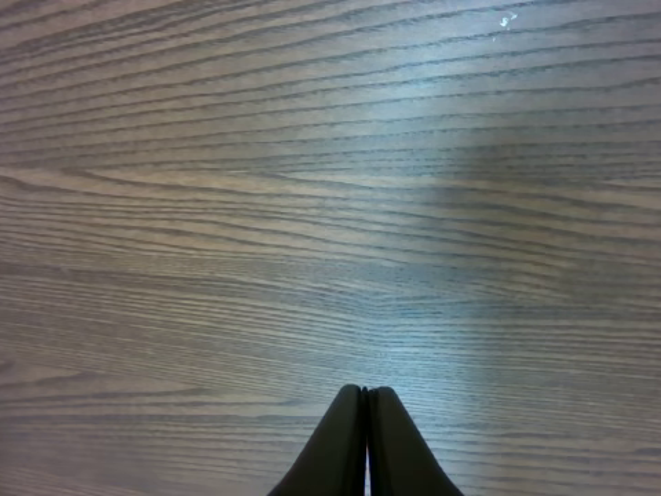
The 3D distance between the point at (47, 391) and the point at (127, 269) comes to 6.3 inches.
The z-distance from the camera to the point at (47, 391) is 15.6 inches.
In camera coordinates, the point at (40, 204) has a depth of 13.0 inches.
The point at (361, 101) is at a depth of 9.6 inches.
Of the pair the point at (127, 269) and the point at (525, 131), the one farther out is the point at (127, 269).
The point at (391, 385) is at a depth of 11.7 inches.
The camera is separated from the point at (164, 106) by 11.0 inches.
